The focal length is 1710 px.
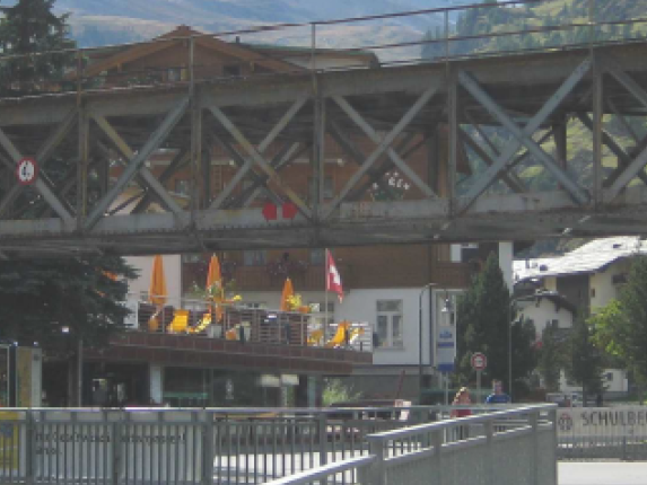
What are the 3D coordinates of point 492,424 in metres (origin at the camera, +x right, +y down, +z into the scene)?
(1.45, 1.56, 14.64)

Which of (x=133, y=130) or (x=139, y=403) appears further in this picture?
(x=139, y=403)

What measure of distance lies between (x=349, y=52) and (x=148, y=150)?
62.2 feet

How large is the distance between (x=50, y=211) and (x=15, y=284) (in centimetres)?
187

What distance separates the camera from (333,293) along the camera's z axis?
72837 mm

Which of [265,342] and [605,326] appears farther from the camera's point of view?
[605,326]

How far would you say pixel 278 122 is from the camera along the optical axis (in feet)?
98.4

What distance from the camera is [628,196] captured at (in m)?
26.5

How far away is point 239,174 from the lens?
2861 cm

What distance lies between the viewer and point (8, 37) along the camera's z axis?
4159cm

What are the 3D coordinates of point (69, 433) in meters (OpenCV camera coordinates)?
(-3.22, 2.42, 21.68)

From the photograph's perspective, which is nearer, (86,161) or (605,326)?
(86,161)

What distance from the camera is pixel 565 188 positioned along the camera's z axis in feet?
88.0

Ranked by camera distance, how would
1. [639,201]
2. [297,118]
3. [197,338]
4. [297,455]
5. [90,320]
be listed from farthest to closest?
1. [197,338]
2. [90,320]
3. [297,118]
4. [639,201]
5. [297,455]

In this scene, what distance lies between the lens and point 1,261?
3548cm

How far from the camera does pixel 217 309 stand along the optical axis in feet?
199

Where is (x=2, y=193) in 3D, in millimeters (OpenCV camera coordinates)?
(-7751, -1190, 41219)

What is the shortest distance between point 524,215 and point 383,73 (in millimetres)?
3378

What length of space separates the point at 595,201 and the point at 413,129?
17.0 ft

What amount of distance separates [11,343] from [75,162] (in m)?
5.40

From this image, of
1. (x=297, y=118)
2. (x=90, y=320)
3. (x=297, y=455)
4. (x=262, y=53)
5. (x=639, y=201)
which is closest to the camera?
(x=297, y=455)

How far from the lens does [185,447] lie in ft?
67.7

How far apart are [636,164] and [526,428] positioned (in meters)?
11.7
